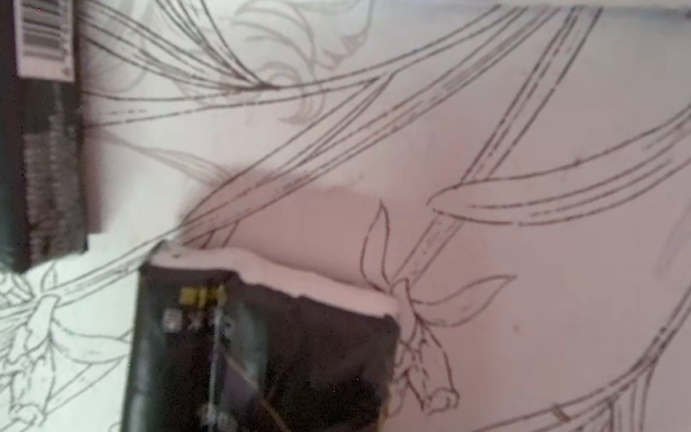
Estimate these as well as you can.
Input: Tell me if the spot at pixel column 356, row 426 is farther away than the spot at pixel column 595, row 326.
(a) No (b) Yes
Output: a
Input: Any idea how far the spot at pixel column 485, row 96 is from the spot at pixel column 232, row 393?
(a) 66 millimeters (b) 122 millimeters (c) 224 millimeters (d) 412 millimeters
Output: a
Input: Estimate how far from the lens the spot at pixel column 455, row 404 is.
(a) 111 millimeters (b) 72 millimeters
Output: a
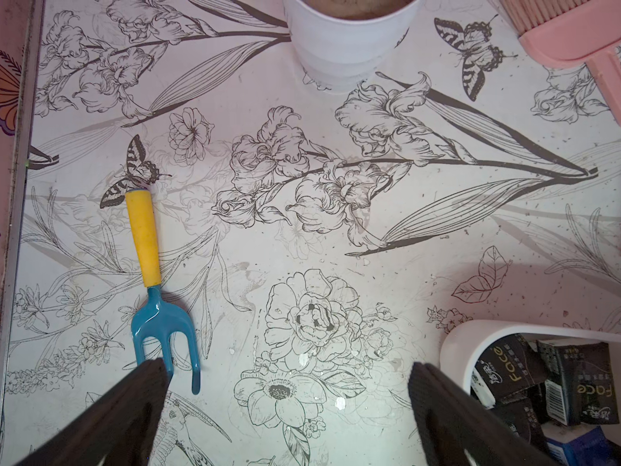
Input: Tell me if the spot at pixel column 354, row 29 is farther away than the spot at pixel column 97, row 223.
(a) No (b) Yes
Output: a
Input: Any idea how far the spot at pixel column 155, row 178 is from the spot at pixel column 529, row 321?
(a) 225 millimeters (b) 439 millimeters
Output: b
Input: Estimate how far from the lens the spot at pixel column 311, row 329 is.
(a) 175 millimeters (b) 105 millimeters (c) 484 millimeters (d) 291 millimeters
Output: d
